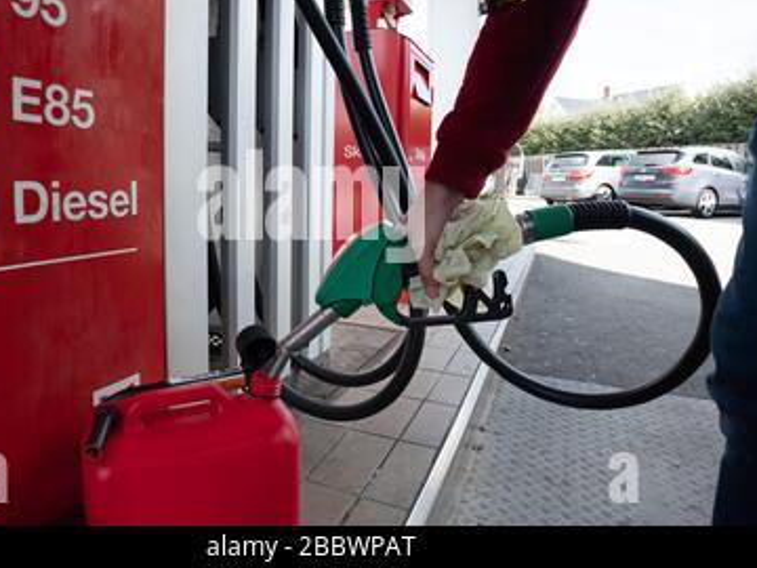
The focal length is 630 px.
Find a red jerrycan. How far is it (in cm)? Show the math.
Position in the image: (194, 461)
Opposite edges: (83, 465), (299, 457)
Span in pixels = √((299 − 83)² + (465 − 457)²) = 216 px
Physical span ≈ 27.0 cm
Depth = focal length × physical span ÷ span in pixels = 630 × 27.0 ÷ 216 = 78.8 cm
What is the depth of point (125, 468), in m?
0.75
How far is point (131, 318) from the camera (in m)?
1.08
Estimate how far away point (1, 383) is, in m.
0.87
